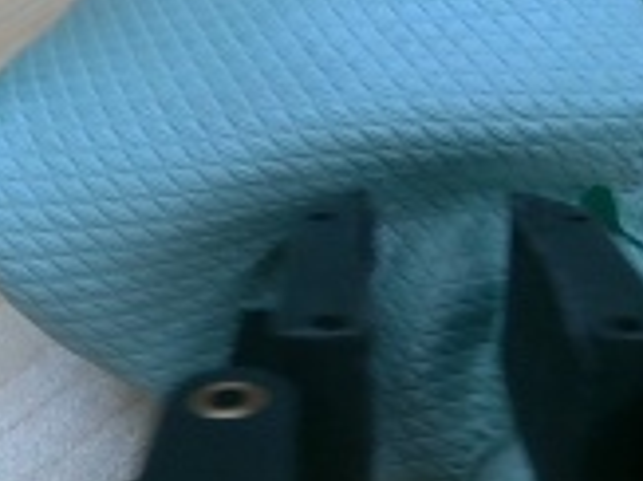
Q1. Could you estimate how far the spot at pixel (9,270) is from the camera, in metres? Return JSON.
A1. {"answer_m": 0.086}

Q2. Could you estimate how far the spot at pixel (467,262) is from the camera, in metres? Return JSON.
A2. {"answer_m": 0.098}

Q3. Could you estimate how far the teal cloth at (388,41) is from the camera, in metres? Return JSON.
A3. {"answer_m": 0.086}

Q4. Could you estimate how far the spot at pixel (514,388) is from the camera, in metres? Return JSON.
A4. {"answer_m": 0.089}

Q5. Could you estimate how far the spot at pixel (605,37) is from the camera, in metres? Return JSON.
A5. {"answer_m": 0.087}

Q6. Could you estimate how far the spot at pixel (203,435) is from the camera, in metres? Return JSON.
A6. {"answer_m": 0.066}

